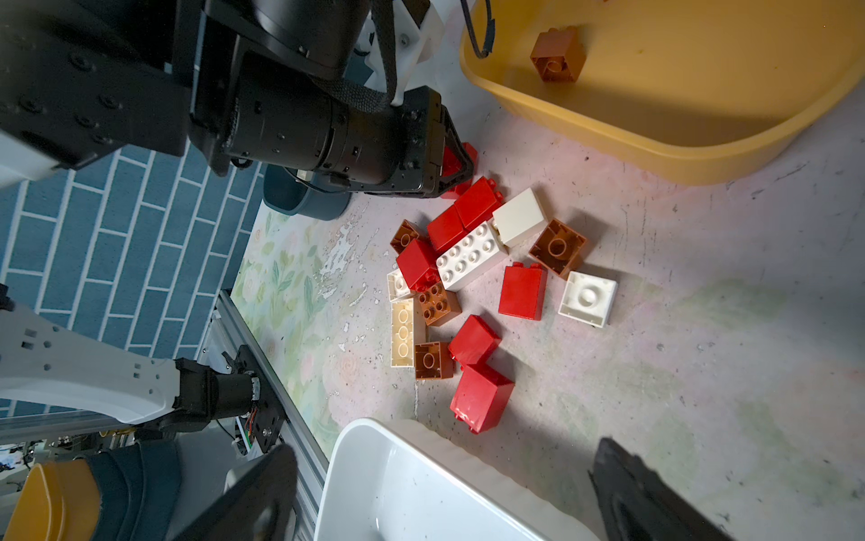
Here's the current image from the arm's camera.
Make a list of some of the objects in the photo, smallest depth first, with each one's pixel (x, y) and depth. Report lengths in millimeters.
1. yellow container: [687, 92], 214 mm
2. white toy brick: [588, 299], 223 mm
3. brown toy brick: [559, 248], 239 mm
4. brown toy brick: [557, 55], 241 mm
5. white toy brick: [522, 218], 260 mm
6. white toy brick: [481, 249], 276 mm
7. brown toy brick: [433, 360], 295 mm
8. brown toy brick: [439, 305], 297 mm
9. white plastic bin: [400, 479], 305 mm
10. white toy brick: [409, 327], 314 mm
11. brown toy brick: [407, 231], 333 mm
12. white toy brick: [398, 289], 347 mm

